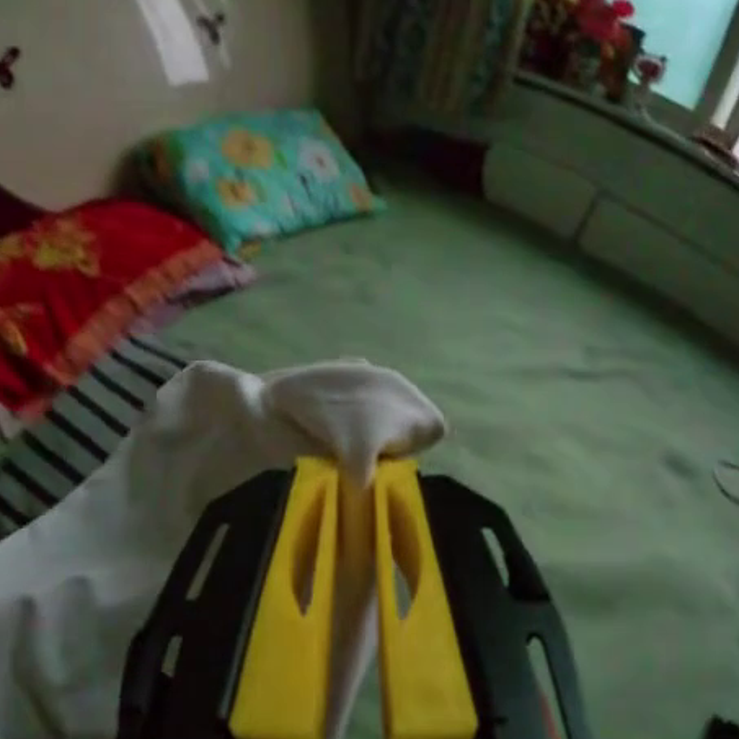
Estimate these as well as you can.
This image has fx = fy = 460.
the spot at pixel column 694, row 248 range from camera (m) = 1.47
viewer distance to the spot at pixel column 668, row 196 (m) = 1.46
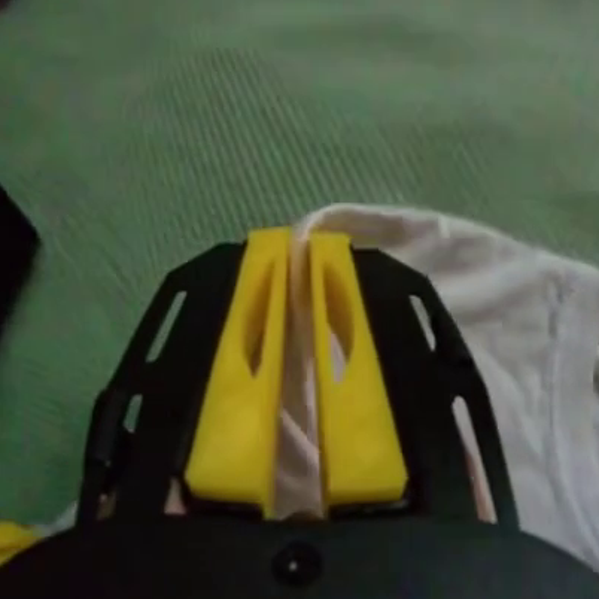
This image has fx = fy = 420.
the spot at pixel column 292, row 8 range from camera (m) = 0.33
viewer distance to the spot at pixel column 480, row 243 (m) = 0.25
